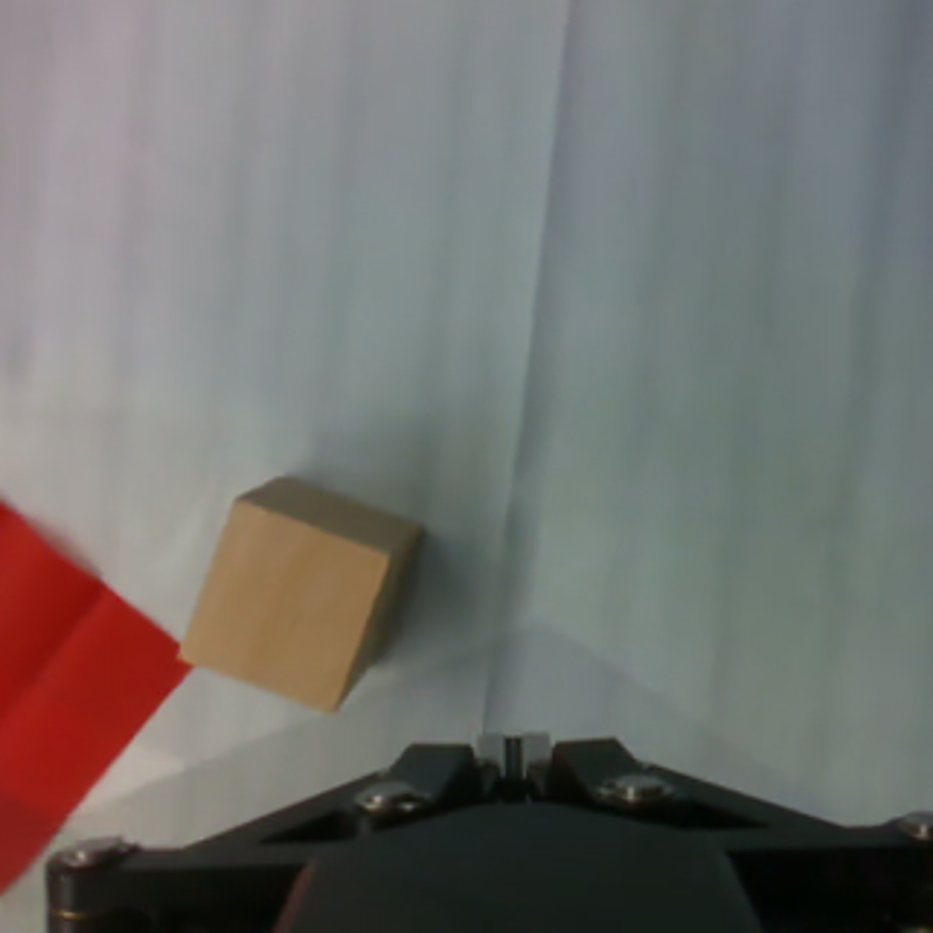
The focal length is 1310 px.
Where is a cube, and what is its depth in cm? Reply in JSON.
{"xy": [312, 553], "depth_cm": 44.7}
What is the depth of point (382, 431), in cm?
50.0
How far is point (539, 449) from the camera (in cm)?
49.8
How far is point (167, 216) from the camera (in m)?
0.497
